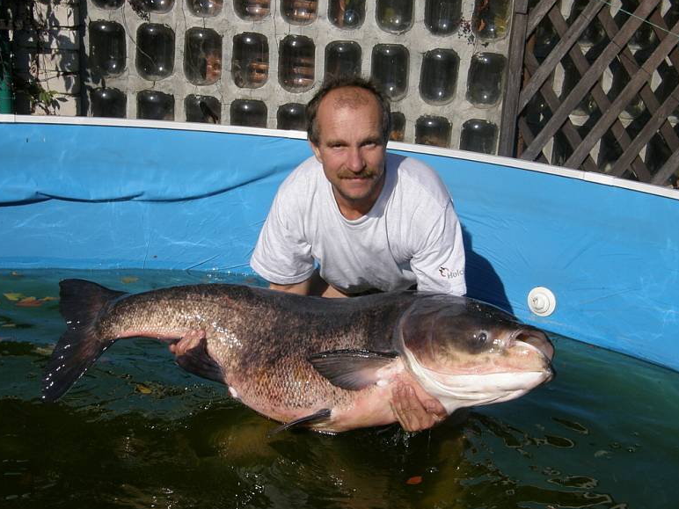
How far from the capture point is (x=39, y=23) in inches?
288

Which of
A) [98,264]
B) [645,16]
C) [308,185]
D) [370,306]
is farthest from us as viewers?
[645,16]

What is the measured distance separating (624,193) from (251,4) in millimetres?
4144

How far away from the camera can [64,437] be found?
341 cm

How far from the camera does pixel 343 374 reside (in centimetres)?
292

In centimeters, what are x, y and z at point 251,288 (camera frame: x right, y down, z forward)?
(-39, 15, 342)

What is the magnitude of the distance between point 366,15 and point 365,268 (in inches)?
152

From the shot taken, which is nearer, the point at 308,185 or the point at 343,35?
the point at 308,185

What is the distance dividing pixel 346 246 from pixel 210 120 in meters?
4.01

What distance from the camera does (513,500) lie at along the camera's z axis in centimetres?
313

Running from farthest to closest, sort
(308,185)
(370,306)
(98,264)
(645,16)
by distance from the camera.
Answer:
(645,16) > (98,264) > (308,185) > (370,306)

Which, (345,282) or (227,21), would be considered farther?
(227,21)

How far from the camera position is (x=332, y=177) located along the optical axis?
3.57 metres

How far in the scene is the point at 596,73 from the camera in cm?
689

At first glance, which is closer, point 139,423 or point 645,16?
point 139,423

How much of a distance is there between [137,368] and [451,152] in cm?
265

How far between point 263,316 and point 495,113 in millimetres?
4643

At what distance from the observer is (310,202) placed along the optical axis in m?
3.87

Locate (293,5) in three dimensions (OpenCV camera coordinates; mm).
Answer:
(-439, -2366, 7280)

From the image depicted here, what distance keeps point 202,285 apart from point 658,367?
275 cm

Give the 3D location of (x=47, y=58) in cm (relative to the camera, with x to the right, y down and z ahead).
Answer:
(-282, -189, 739)

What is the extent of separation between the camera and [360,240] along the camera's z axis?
3.88 metres

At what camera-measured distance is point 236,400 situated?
3804mm
